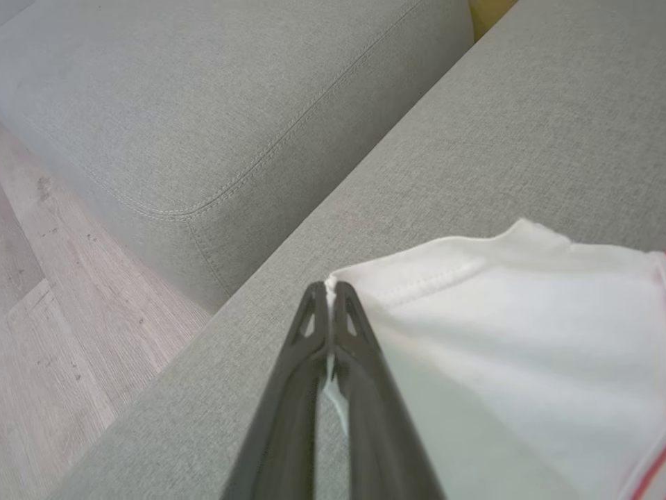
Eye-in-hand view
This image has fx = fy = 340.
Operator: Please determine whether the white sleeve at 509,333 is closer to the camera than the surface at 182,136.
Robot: Yes
